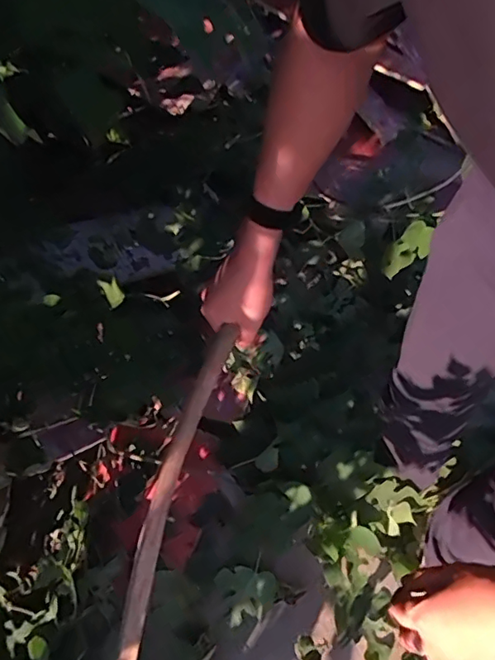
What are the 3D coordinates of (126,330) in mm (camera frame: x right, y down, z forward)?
(-246, 1, 1077)

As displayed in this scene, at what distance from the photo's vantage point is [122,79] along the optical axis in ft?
4.55

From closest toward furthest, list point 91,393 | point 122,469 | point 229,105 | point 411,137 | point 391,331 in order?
point 91,393, point 122,469, point 391,331, point 229,105, point 411,137

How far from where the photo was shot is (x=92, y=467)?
1.14 m

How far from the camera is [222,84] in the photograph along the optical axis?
156.7 cm

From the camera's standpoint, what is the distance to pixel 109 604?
3.326ft

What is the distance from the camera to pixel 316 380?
1.31 m

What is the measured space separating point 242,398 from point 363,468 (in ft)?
1.07

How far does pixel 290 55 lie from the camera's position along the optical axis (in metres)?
0.47

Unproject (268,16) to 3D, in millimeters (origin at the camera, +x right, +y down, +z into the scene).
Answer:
(67, -1025, 1771)

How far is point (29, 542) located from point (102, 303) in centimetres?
51.2

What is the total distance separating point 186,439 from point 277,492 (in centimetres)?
47.1

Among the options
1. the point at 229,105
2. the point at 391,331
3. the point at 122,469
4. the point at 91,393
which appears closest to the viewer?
the point at 91,393

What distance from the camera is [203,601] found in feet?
3.41

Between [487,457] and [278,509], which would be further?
[487,457]

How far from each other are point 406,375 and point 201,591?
24.50 inches

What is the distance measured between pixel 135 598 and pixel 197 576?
1.724 feet

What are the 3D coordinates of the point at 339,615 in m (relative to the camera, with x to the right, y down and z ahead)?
(0.180, 0.563, 1.036)

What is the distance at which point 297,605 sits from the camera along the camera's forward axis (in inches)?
41.86

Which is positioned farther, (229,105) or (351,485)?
(229,105)

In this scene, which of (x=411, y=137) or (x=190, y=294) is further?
(x=411, y=137)

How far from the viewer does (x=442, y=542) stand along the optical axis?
998 mm

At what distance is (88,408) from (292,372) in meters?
0.50
